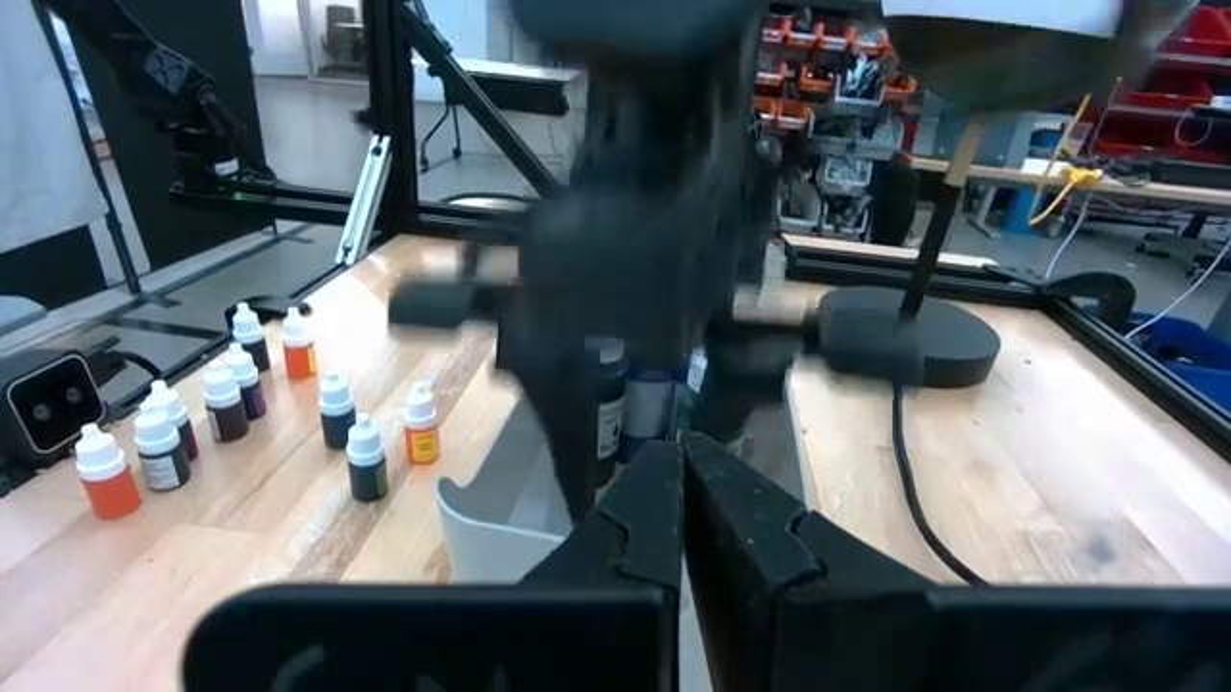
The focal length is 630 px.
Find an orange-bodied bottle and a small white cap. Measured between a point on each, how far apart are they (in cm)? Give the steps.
Orange-bodied bottle: pixel (297, 329), depth ≈ 42.2 cm
Small white cap: pixel (100, 454), depth ≈ 29.2 cm
Gap in the image plane ≈ 6.8 cm
Depth gap = 42.2 − 29.2 = 13.0 cm
Straight-line distance = √(gap in the image plane² + depth gap²) = √(6.8² + 13.0²) = 14.7 cm
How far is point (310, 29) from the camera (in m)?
3.938
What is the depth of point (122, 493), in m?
0.303
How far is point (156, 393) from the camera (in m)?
0.325
